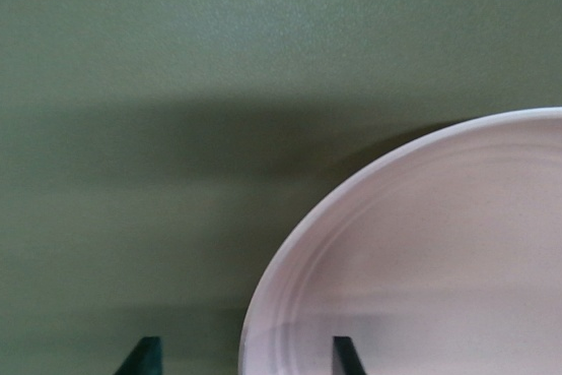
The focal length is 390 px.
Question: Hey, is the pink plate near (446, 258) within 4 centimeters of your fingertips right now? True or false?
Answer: False.

